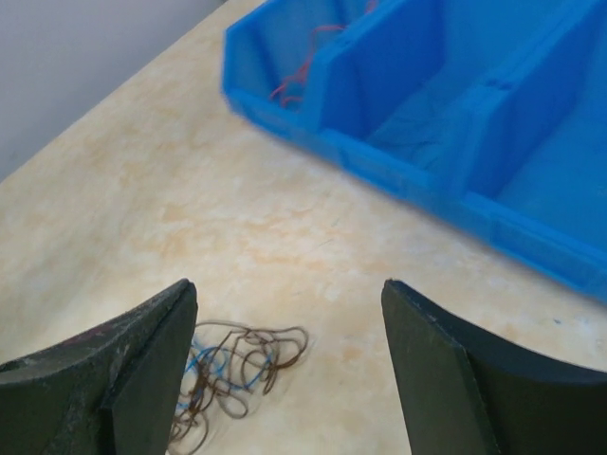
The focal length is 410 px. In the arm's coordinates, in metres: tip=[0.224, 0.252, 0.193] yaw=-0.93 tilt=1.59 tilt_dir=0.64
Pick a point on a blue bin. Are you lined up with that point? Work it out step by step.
Blue bin: pixel (509, 108)
Where the gripper would land if lowered straight down: (361, 428)
Gap right in the picture: about 0.139 m
Gap up in the picture: about 0.172 m
Picture right, in the arm's axes = (cos(yaw), sin(yaw)) = (cos(-0.93), sin(-0.93)) = (0.598, -0.802)
Picture up, in the arm's axes = (-sin(yaw), cos(yaw)) = (0.802, 0.598)
Move = gap right * picture right + gap up * picture up = 0.139 * (0.598, -0.802) + 0.172 * (0.802, 0.598) = (0.221, -0.009) m
Target = tip + move = (0.224, 0.252) + (0.221, -0.009) = (0.445, 0.243) m
Distance to move = sqrt(0.221^2 + (-0.009)^2) = 0.221 m
Lined up (within 0.02 m)? 0.221 >= 0.02, so no
